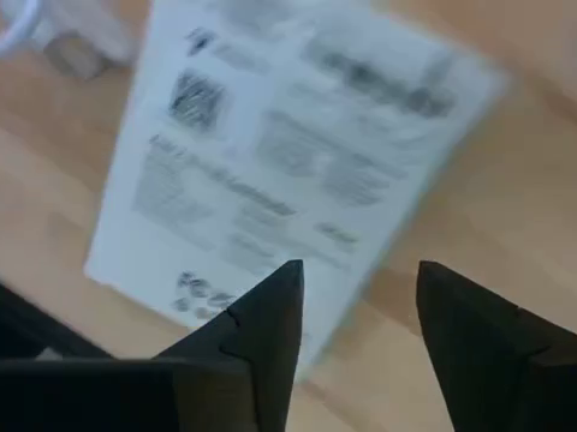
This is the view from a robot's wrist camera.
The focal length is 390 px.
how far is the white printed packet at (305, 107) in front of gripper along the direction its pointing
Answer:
2.6 cm in the pointing direction.
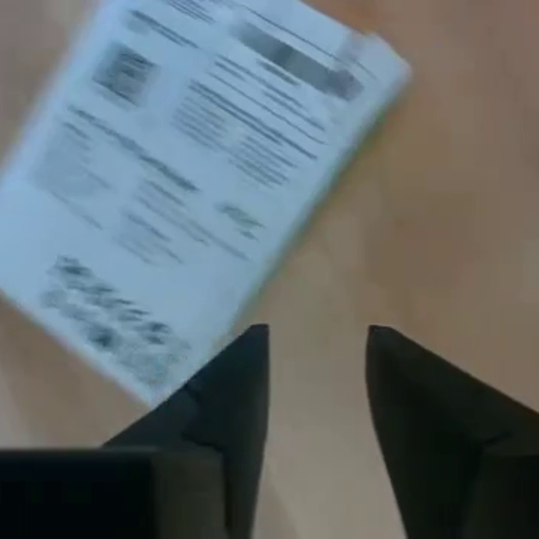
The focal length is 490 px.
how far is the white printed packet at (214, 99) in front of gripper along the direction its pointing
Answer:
4.3 cm in the pointing direction.
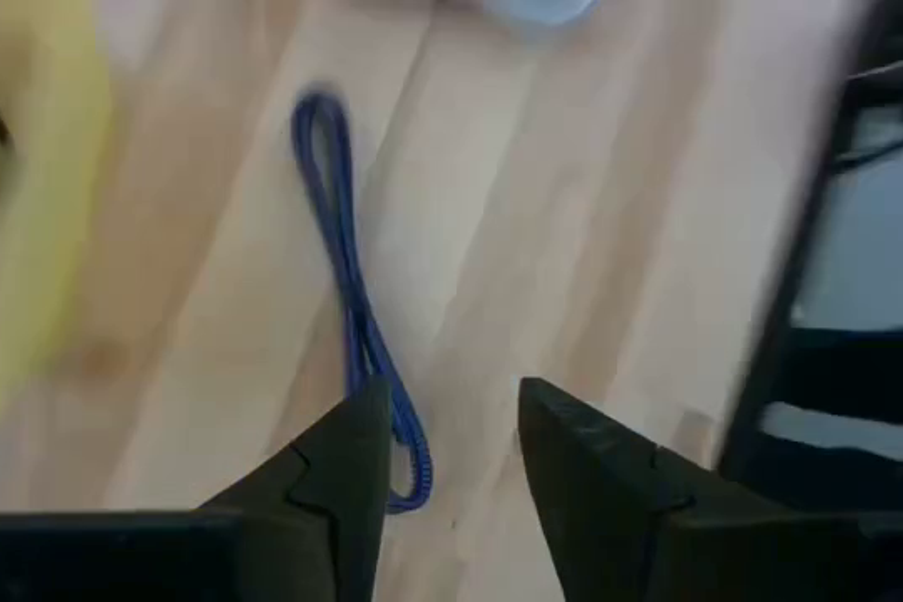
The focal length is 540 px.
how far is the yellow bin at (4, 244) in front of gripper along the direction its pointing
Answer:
7.7 cm in the pointing direction.
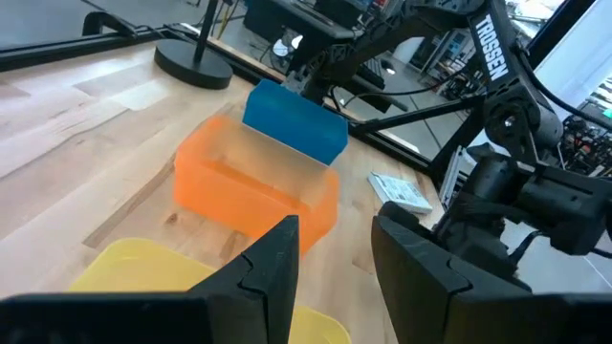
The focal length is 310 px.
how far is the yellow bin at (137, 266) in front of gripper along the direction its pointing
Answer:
10.6 cm in the pointing direction.
